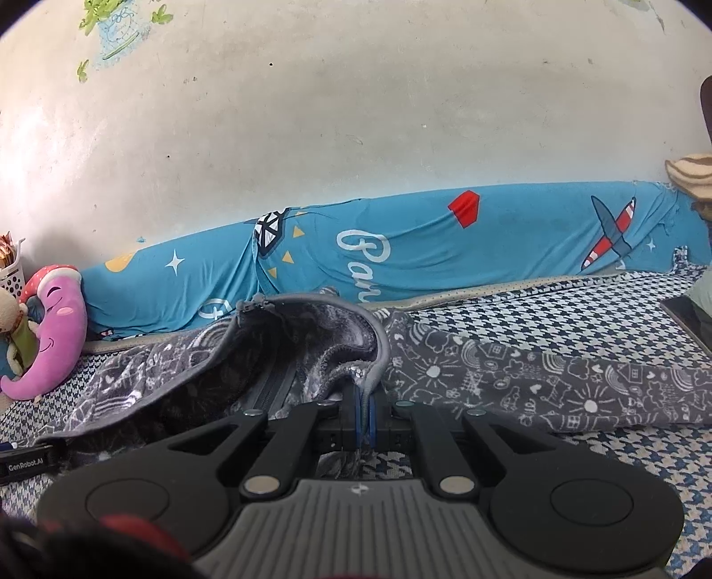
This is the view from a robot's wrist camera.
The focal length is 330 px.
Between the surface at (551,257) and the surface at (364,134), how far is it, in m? 0.396
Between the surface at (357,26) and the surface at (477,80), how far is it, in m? 0.246
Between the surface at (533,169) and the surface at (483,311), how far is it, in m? 0.326
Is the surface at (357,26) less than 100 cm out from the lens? yes
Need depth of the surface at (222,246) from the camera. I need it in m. 0.552
